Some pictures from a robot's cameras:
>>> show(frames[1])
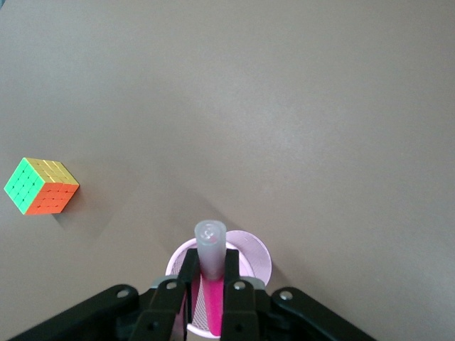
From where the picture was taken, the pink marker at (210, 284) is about 16.0 centimetres away.
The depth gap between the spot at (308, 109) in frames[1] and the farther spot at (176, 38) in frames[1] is 6.8 centimetres.
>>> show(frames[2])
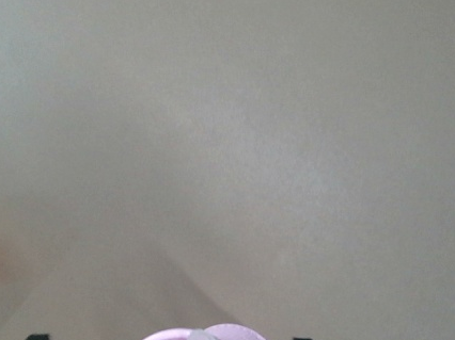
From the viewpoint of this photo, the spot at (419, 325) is 27.3 centimetres away.
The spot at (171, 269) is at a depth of 32.9 centimetres.
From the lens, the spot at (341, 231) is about 30.3 centimetres away.
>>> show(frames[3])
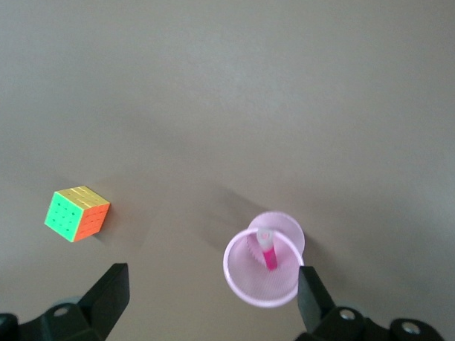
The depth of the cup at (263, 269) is 39.1 centimetres.
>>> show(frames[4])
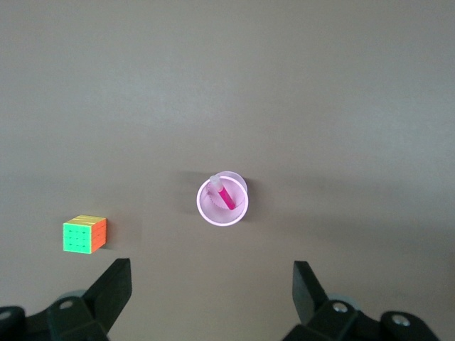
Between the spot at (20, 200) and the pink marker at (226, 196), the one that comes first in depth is the pink marker at (226, 196).
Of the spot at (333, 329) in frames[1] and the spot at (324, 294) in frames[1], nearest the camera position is the spot at (333, 329) in frames[1].
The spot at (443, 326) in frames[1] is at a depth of 27.0 centimetres.
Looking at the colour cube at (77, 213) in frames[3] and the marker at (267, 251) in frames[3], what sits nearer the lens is the marker.
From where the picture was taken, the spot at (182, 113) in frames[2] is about 36.5 centimetres away.
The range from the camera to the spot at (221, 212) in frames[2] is 33.1 centimetres.
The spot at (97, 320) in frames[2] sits 33.5 centimetres from the camera.
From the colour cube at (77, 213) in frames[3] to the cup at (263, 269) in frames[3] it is 28.7 centimetres.
